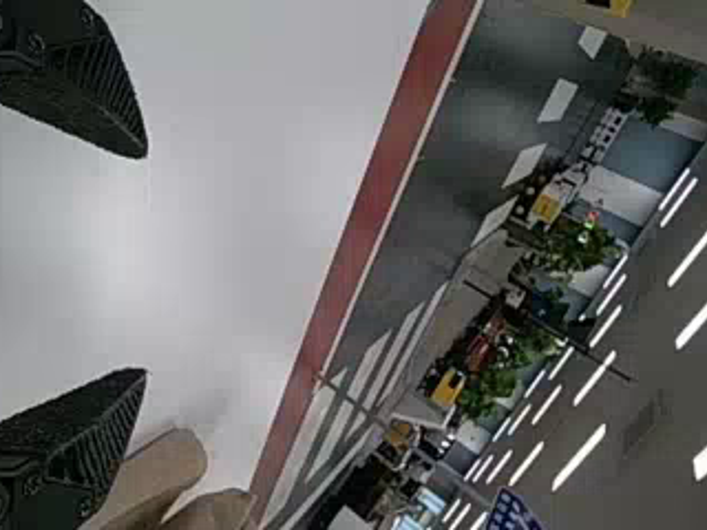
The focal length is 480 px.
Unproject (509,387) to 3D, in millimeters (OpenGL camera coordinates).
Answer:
(3043, -2410, -9545)

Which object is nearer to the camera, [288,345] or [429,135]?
[288,345]

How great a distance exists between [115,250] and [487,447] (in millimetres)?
11107

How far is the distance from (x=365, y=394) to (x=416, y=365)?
2.170 m

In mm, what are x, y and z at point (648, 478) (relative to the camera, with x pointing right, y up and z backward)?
(2631, -1909, -4383)

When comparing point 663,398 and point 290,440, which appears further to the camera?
point 663,398

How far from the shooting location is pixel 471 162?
170.24 inches

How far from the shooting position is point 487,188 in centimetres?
544.3

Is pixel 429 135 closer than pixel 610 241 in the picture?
Yes

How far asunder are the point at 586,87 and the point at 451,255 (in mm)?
4052

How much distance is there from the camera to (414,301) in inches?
206.70

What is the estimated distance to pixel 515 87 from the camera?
4272mm

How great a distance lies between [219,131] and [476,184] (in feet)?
15.950

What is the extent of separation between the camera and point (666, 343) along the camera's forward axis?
601.2cm

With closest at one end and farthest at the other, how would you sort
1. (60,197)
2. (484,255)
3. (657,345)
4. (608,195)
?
(60,197) < (657,345) < (484,255) < (608,195)

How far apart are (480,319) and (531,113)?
545.7cm

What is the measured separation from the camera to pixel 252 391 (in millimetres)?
601

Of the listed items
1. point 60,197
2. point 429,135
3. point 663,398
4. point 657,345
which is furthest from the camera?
point 657,345

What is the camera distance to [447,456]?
1047.2cm

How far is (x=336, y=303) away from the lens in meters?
3.266

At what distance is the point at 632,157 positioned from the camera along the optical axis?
12588 mm

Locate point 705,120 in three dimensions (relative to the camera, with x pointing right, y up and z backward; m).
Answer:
(8.536, 3.517, -11.934)

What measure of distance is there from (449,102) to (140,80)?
3097mm
